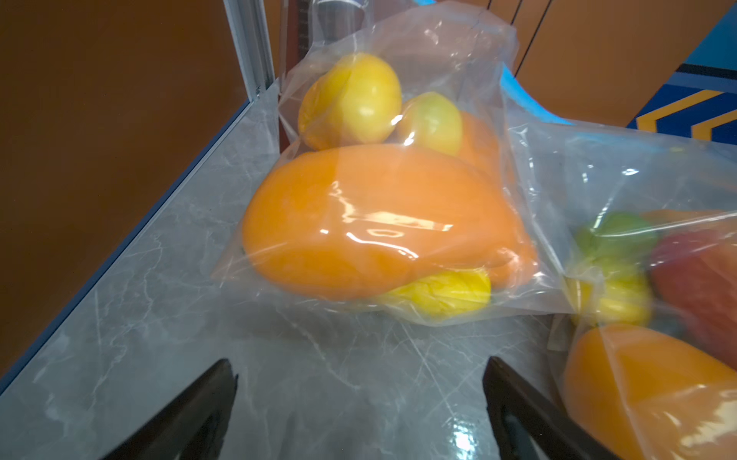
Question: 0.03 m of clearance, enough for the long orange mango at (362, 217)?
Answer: No

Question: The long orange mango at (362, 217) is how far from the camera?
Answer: 0.113 m

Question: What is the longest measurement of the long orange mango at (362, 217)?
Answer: 0.134 m

